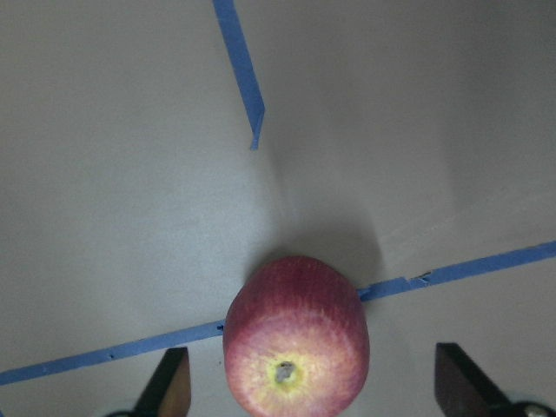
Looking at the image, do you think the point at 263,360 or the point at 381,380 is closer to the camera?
the point at 263,360

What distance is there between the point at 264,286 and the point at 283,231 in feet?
0.131

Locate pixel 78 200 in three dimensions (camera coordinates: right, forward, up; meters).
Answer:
(-0.116, 0.228, 0.003)

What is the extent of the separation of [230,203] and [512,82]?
15.6cm

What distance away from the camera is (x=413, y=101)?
7.92 inches

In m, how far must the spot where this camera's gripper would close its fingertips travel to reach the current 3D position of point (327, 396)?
0.038

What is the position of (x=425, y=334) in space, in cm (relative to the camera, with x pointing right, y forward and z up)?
(8.5, 24.1, -7.7)

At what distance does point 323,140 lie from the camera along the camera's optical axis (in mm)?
210

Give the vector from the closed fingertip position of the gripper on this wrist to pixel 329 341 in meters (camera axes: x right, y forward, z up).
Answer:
(0.010, 0.019, -0.001)

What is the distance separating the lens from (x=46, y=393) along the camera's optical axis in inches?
10.69

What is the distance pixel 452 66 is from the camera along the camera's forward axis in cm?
19.6

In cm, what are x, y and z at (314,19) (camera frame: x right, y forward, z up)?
(1.5, 19.3, 9.0)

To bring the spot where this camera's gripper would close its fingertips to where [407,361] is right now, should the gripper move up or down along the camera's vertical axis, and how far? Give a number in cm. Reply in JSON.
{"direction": "down", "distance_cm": 3.6}

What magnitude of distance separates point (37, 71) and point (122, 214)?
0.281ft

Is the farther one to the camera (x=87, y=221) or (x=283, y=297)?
(x=87, y=221)

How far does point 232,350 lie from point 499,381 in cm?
17.4

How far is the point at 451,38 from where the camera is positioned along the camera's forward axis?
0.192m

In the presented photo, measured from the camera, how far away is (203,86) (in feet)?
0.673

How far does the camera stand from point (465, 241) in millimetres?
222

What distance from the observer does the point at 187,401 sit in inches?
5.62

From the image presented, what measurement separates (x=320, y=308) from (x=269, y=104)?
0.104 metres

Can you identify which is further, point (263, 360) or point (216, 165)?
point (216, 165)

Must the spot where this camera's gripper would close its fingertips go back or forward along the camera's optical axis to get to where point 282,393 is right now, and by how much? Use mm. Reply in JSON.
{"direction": "forward", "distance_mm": 27}

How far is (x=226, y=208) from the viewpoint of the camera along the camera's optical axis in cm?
22.4

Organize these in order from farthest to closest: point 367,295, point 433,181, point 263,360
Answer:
point 367,295, point 433,181, point 263,360

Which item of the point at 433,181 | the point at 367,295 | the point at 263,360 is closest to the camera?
the point at 263,360

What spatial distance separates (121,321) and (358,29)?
21.7 centimetres
